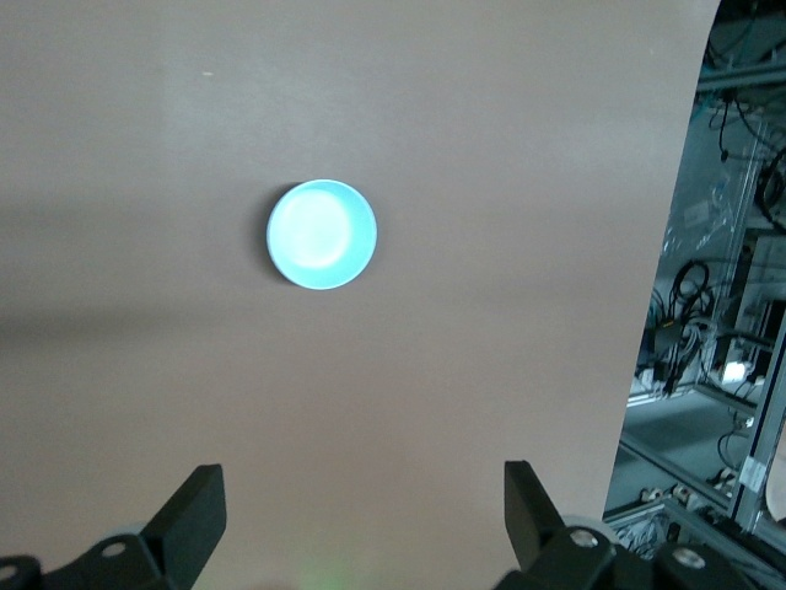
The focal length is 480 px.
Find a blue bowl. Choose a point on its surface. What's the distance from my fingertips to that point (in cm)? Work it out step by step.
Where the fingertips would meet: pixel (364, 470), depth ≈ 16.4 cm
Blue bowl: pixel (322, 235), depth ≈ 54.7 cm
Forward = object depth - fingertip depth = 54.7 - 16.4 = 38.3 cm
Right of the fingertips ≈ -7.4 cm
Down from the fingertips ≈ -13.0 cm
Distance = √(forward² + right² + down²) = √(38.3² + (-7.4)² + (-13.0)²) = 41.1 cm
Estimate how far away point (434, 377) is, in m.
0.681
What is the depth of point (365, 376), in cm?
63.5
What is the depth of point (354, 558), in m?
0.716
